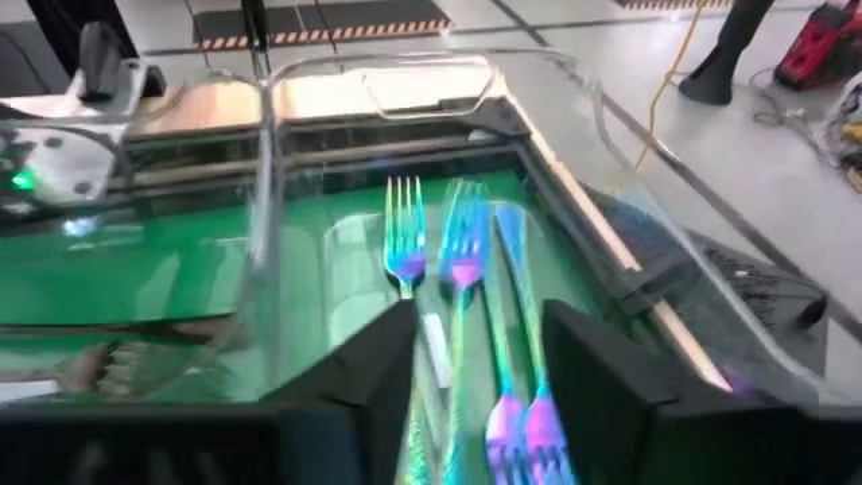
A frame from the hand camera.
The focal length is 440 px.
Q: Suppose the image is a map with north at the bottom. Is the blue-iridescent fork at 543,430 north of the iridescent fork at 406,220?
A: yes
Q: A vertical line sweeps across the photo from right to left. Which does it reach last, the iridescent fork at 406,220 or the blue-iridescent fork at 543,430?
A: the iridescent fork
Q: Discarding the one that sits higher in the picture, which of the iridescent fork at 406,220 or the blue-iridescent fork at 543,430 is kept?
A: the blue-iridescent fork
Q: A hand sweeping in sideways from the left side of the frame would come level with which one first, the iridescent fork at 406,220 or the blue-iridescent fork at 543,430?
A: the iridescent fork
